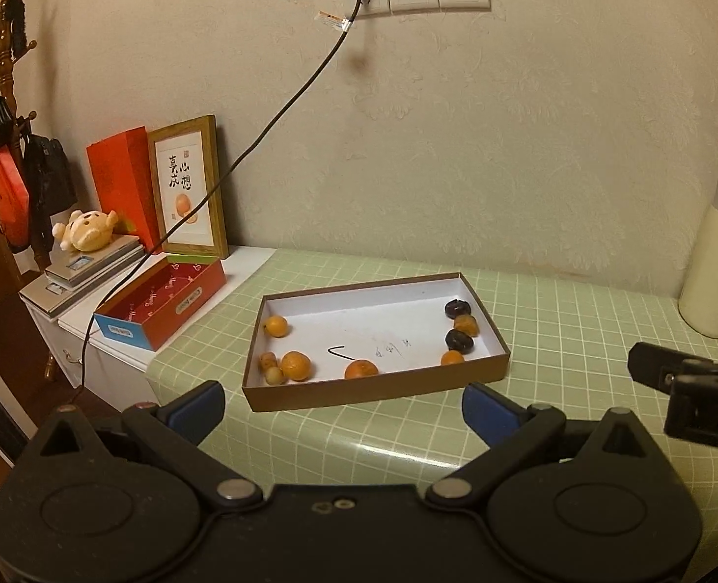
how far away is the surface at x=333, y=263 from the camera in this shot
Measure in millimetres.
754 mm
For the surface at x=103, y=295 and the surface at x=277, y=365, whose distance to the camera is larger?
the surface at x=103, y=295
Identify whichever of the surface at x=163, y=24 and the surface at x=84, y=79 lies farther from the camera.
the surface at x=84, y=79
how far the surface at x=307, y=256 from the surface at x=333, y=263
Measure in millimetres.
76 mm
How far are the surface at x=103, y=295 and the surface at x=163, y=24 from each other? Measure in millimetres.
723 mm
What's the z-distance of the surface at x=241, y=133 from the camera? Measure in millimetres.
749 mm
